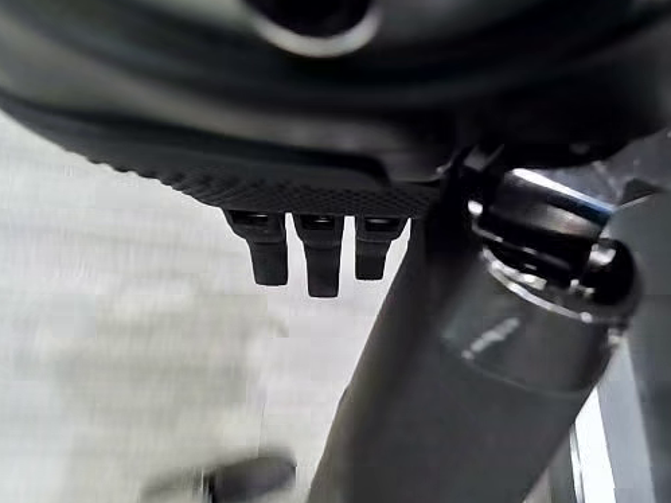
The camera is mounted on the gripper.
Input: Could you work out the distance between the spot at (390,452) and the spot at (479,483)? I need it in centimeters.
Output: about 1.7 centimeters
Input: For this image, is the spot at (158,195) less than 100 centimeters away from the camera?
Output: yes
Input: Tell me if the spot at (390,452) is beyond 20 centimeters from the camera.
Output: no
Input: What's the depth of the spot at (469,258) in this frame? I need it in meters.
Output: about 0.061 meters
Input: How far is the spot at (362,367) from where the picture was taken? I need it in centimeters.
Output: about 8.6 centimeters
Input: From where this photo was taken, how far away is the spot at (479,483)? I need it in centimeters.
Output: about 6.7 centimeters
